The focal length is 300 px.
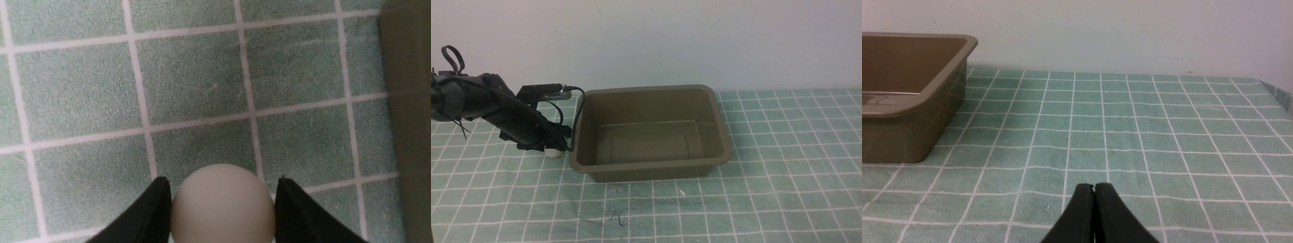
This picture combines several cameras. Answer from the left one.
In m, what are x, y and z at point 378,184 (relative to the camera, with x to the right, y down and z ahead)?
(0.082, 0.030, 0.154)

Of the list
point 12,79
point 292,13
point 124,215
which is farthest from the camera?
point 292,13

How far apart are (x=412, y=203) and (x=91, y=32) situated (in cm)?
16.5

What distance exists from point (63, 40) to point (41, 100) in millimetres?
26

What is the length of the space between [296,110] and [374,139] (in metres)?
0.04

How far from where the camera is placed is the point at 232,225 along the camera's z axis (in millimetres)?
97

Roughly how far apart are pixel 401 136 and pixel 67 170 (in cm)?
15.3

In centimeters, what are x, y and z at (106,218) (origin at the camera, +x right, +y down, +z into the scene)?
(-4.7, 4.0, 13.1)

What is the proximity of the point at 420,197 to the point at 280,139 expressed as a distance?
0.220 ft

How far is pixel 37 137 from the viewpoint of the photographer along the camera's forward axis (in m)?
0.13

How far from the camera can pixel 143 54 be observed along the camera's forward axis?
0.436 feet

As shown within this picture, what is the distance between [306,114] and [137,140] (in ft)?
0.26

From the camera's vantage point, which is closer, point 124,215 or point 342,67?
point 124,215

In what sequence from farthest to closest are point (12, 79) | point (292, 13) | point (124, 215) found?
point (292, 13) > point (12, 79) > point (124, 215)

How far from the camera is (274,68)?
0.14 m

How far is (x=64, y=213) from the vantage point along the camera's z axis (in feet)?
0.42

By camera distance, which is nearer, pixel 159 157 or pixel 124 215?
pixel 124 215

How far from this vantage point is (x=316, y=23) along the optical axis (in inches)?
5.79

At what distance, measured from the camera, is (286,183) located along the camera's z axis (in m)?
0.11

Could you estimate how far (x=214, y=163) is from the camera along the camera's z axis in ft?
0.46

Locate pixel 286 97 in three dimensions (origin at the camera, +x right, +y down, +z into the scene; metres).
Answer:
(0.033, -0.013, 0.145)

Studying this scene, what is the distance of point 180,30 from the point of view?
0.444ft
